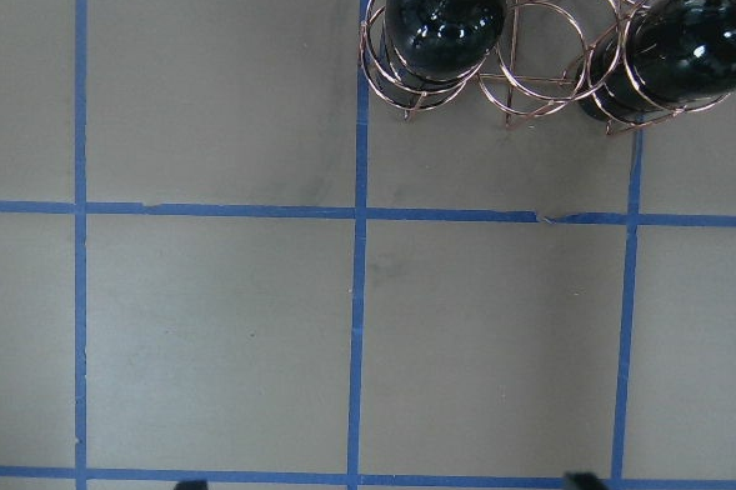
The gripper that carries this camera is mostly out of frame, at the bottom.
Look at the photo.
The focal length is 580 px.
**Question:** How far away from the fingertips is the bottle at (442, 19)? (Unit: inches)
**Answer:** 10.1

